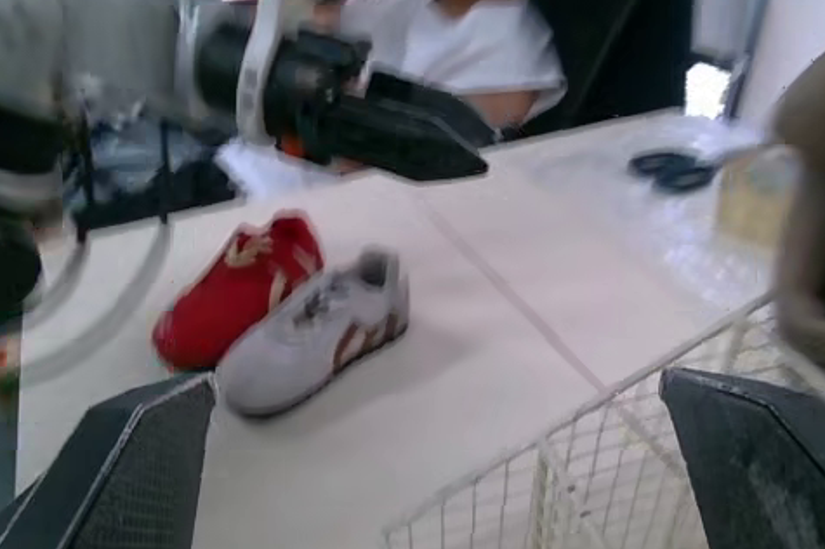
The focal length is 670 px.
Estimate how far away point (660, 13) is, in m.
0.880
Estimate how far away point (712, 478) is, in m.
0.087
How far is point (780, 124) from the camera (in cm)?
17.3
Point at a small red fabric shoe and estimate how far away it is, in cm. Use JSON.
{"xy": [263, 266], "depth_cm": 51.3}
